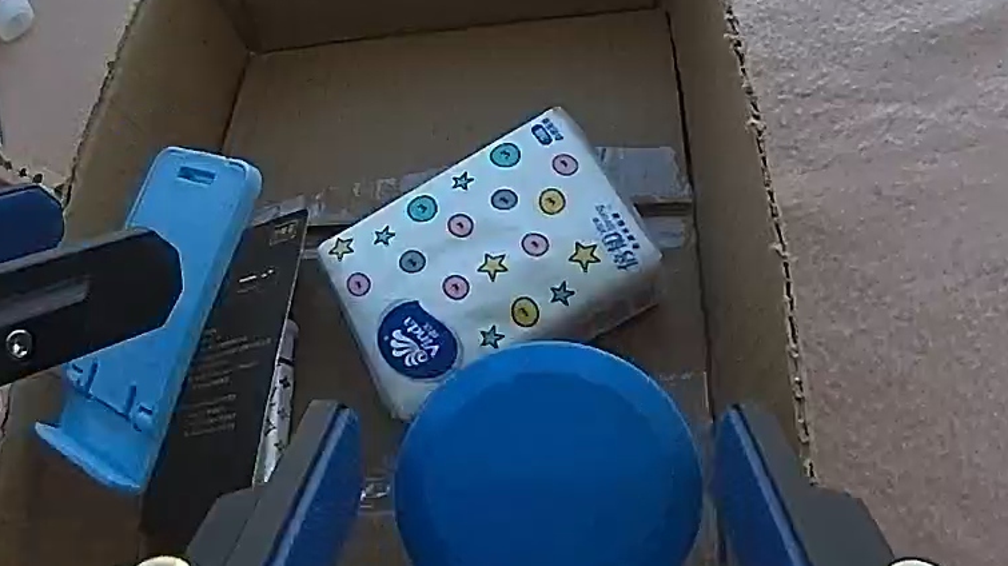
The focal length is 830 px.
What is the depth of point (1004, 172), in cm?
22.5
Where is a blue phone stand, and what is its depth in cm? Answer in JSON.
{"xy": [200, 228], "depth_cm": 17.2}
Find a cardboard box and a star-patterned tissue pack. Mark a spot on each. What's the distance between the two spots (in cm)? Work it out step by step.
Cardboard box: at (733, 135), depth ≈ 18.6 cm
Star-patterned tissue pack: at (491, 268), depth ≈ 19.8 cm
Offset in the image plane ≈ 6.4 cm
Depth offset = 19.8 - 18.6 = 1.2 cm
Straight-line distance = sqrt(offset in the image plane^2 + depth offset^2) = sqrt(6.4^2 + 1.2^2) = 6.5 cm
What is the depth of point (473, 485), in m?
0.110
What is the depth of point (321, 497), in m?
0.096
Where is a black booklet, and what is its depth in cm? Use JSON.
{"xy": [238, 349], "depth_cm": 21.0}
